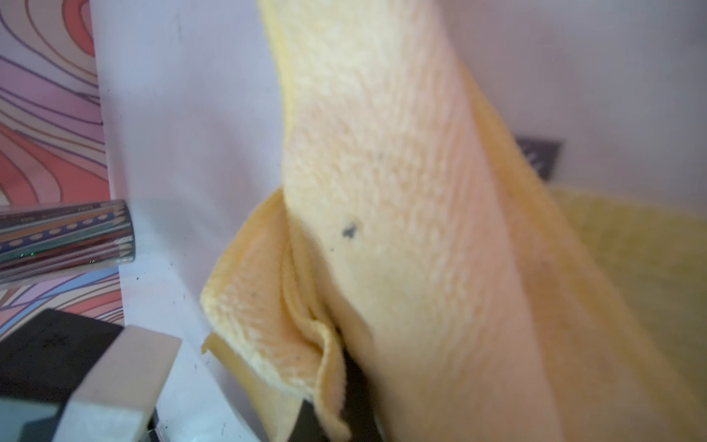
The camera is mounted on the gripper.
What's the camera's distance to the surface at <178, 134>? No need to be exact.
180 mm.

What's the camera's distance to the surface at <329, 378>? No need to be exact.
67 mm.

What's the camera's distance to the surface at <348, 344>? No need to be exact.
73 mm.

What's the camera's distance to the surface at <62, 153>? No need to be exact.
356 mm.

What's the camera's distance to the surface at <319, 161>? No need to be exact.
60 mm.

